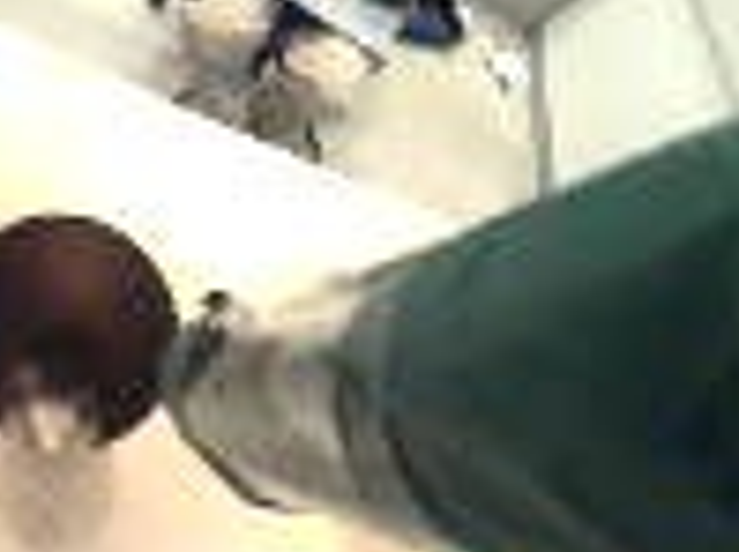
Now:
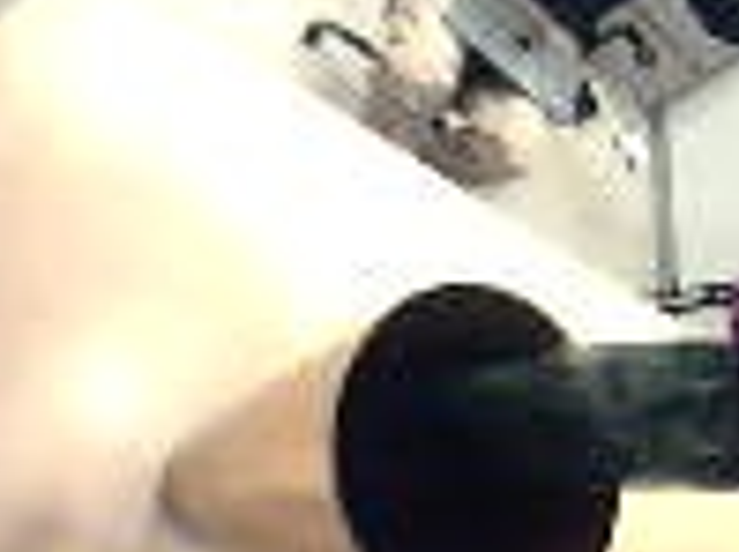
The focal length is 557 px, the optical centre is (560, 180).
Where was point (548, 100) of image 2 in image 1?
[362, 39]
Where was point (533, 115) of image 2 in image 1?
[349, 53]
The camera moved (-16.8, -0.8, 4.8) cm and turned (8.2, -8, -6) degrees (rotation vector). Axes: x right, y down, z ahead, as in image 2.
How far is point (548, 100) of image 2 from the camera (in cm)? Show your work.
Same point in image 1: (362, 39)
Lens distortion: too large to triangulate
Estimated depth ≈ 102.8 cm
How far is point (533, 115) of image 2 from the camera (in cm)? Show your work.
Same point in image 1: (349, 53)
Lens distortion: too large to triangulate
Estimated depth ≈ 98.1 cm
